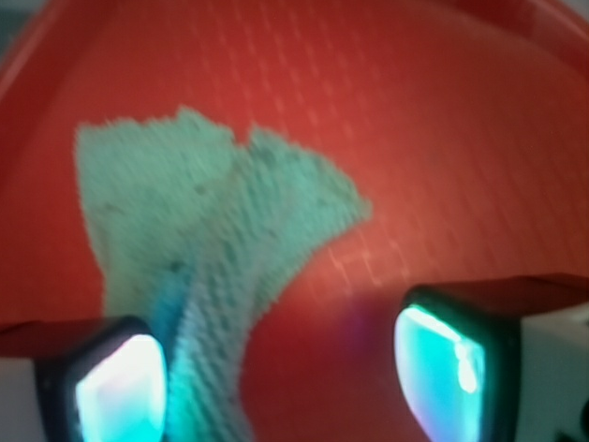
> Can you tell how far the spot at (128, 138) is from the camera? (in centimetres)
9.6 cm
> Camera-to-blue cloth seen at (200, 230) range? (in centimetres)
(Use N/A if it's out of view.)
8.9 cm
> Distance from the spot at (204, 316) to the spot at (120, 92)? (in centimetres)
8.0 cm
